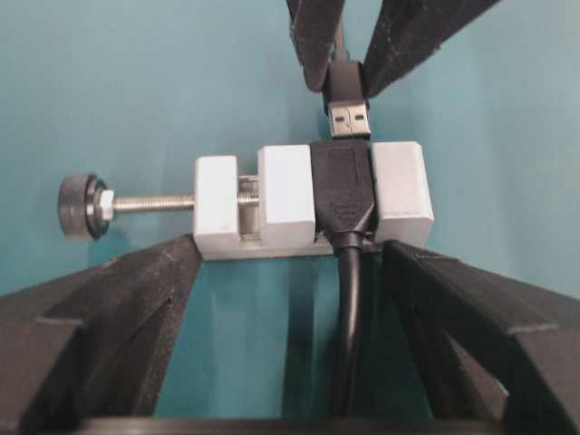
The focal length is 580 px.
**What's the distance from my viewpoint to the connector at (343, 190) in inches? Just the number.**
6.3

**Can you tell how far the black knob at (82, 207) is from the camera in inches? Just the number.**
6.4

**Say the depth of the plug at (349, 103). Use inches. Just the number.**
6.9

